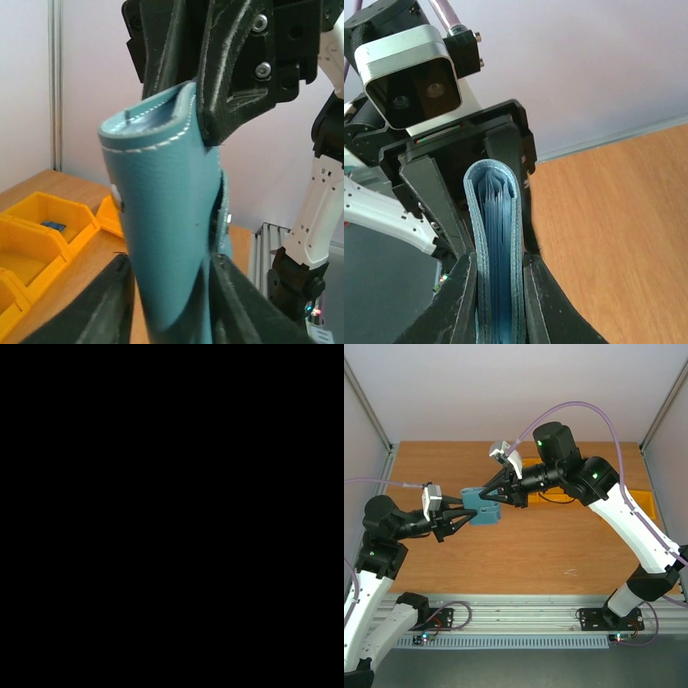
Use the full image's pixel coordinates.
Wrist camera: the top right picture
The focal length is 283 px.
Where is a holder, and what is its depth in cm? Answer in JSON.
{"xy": [499, 215], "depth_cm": 9.8}
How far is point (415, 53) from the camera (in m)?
0.13
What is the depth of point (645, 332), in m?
0.41
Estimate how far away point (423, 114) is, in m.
0.16
